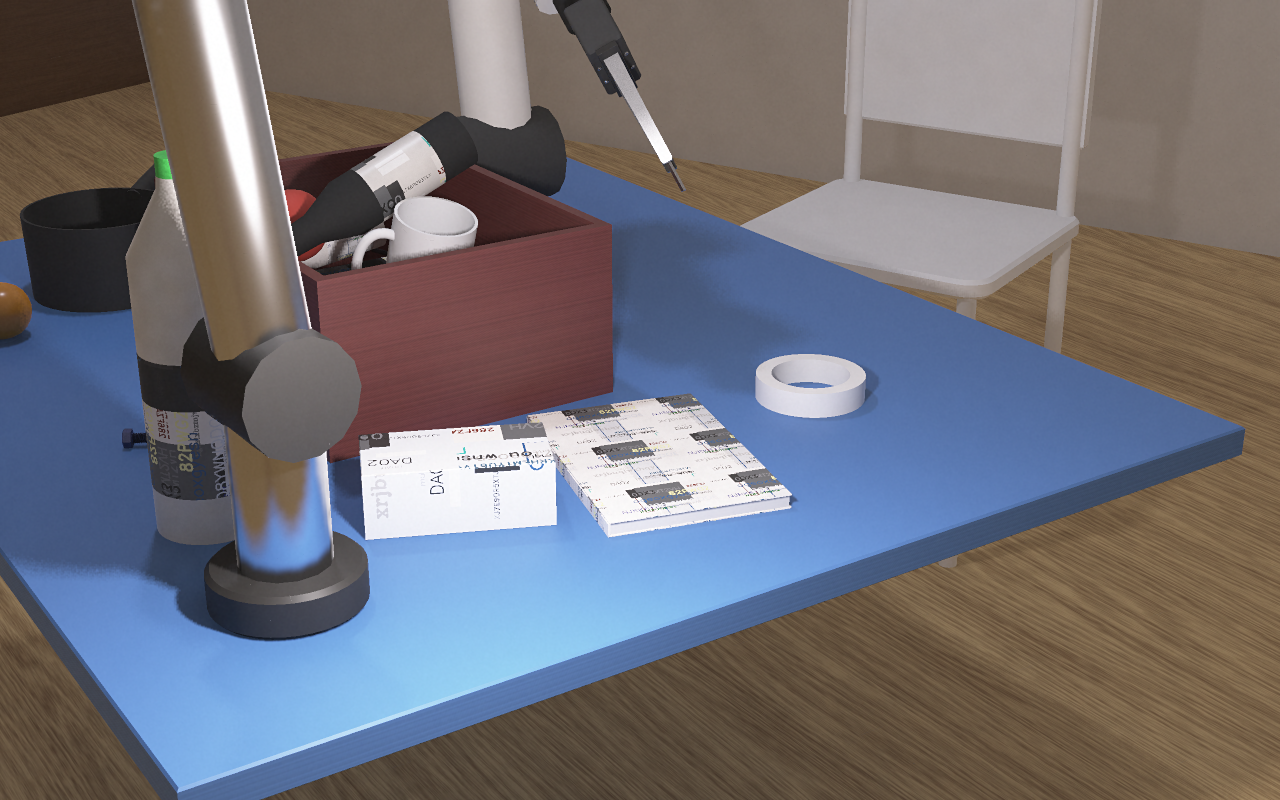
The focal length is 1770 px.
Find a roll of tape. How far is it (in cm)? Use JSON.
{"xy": [810, 398], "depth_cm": 165.8}
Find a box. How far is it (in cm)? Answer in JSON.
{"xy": [457, 480], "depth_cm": 142.5}
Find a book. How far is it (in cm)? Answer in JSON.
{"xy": [657, 465], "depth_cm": 153.5}
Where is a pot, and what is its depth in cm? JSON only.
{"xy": [84, 255], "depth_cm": 191.4}
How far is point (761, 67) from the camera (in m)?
4.72
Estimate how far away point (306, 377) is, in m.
1.23
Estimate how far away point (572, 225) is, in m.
1.70
